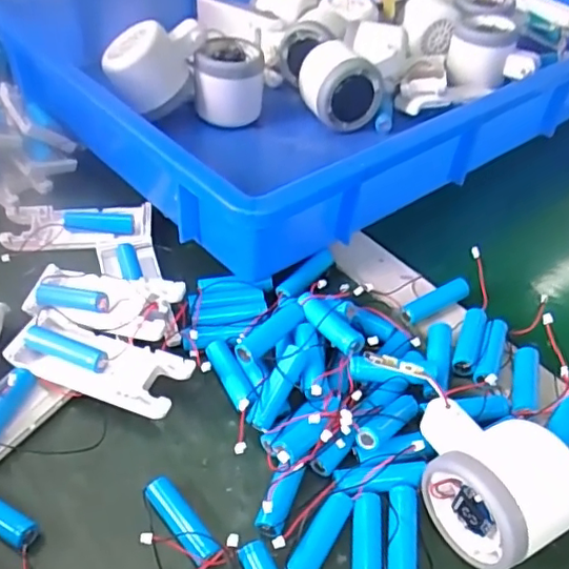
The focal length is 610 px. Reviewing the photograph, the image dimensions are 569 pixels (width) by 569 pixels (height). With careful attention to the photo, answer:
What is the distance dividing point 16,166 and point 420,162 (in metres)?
0.306

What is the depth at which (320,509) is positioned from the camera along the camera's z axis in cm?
29.8

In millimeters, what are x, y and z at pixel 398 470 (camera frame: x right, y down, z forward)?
(60, 99, 314)

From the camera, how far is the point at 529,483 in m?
0.287

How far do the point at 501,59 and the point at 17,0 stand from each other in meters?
0.434

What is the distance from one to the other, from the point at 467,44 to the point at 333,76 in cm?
15.7

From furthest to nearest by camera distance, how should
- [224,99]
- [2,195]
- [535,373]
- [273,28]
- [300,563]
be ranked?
[273,28]
[224,99]
[2,195]
[535,373]
[300,563]

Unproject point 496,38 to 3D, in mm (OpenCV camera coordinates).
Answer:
(193, -219, 608)

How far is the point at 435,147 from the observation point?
1.404ft

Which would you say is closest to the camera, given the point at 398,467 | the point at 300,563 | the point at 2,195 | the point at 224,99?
the point at 300,563

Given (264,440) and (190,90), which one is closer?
(264,440)

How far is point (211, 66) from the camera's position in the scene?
0.526m

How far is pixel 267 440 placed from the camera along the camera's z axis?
1.065ft

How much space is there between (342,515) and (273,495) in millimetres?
38

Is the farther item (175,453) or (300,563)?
(175,453)

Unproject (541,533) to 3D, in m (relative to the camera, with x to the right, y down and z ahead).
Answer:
(0.122, 0.119, 0.281)

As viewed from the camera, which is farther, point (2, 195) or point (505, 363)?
point (2, 195)

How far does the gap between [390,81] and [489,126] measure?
0.456 ft

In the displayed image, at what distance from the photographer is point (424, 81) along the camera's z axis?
564 mm

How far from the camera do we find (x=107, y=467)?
1.043ft

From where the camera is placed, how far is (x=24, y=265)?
0.431 metres

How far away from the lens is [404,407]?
13.42 inches

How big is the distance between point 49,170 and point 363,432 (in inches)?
12.96
